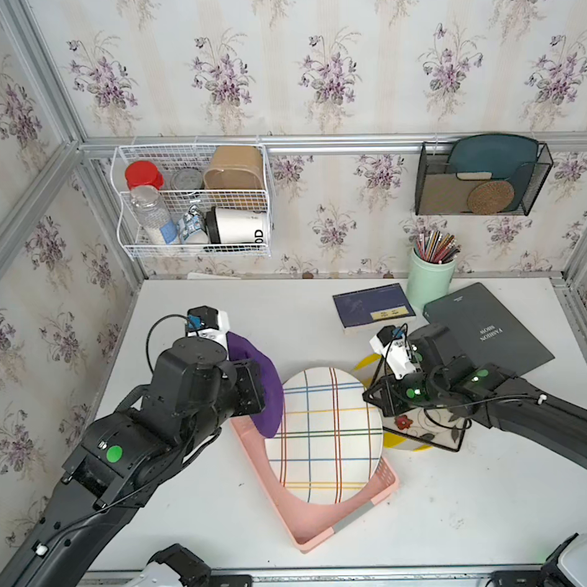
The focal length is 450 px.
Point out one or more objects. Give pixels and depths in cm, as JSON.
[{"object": "round cork coaster", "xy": [488, 197], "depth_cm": 99.6}]
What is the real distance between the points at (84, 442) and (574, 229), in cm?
117.9
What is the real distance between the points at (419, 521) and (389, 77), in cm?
85.2
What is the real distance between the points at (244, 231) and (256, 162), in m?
0.142
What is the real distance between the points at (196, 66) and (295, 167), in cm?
28.0
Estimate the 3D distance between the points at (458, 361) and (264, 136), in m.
0.645
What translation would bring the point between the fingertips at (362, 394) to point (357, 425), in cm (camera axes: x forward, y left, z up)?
0.7, 1.0, -5.8
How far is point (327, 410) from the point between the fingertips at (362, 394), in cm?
7.9
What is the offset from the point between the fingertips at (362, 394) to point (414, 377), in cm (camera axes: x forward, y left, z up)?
-9.9, -8.0, 4.5
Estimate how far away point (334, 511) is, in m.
0.819
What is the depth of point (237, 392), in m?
0.559
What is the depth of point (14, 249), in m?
0.751
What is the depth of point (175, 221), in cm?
95.3
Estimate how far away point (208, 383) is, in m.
0.466
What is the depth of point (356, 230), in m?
1.167
